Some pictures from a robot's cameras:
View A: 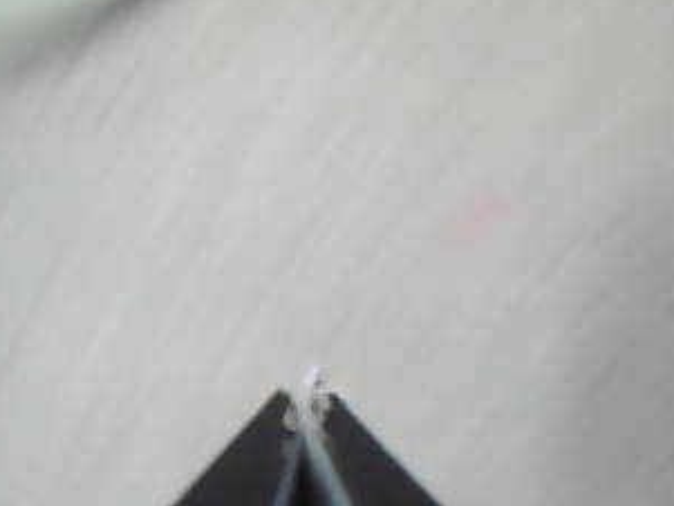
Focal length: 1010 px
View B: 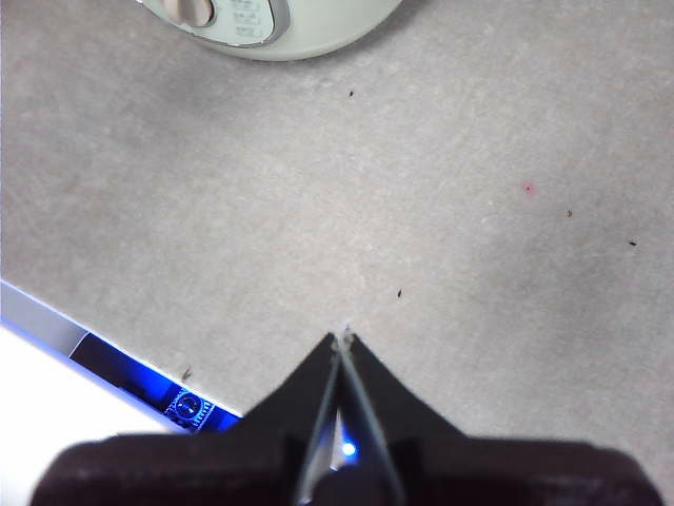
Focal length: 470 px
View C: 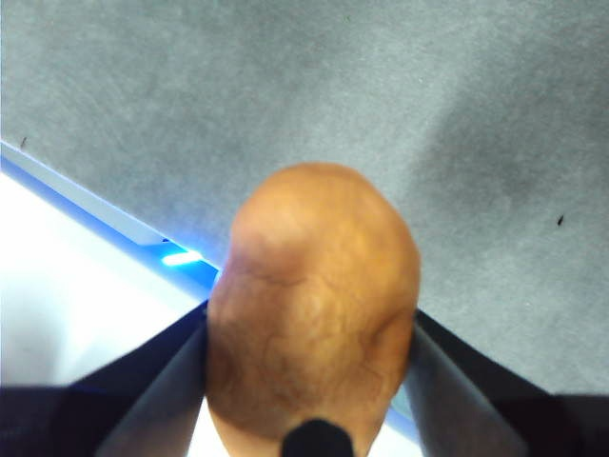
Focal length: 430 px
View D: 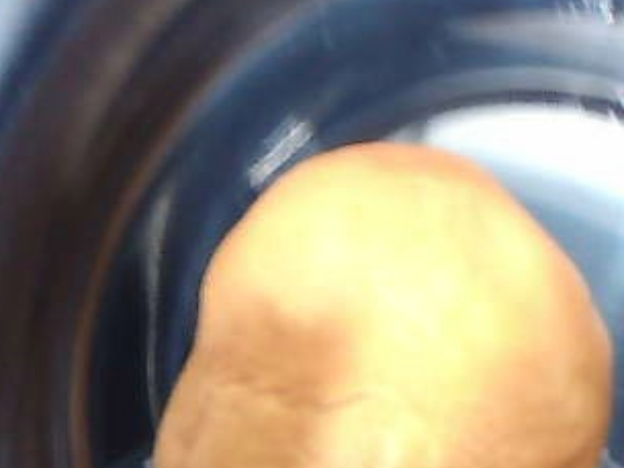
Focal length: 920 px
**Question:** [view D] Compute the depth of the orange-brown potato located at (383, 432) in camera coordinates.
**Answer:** 8.4 cm

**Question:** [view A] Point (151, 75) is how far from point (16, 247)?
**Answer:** 9.4 cm

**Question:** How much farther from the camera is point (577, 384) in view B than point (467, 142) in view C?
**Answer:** 10.0 cm

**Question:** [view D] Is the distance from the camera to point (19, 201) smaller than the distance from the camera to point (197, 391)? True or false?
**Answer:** False

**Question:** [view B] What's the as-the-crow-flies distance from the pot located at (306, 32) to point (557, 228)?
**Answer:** 23.9 cm

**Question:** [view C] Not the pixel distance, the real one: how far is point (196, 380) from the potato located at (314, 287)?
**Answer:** 4.0 cm

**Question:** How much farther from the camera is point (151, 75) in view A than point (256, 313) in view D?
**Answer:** 33.8 cm

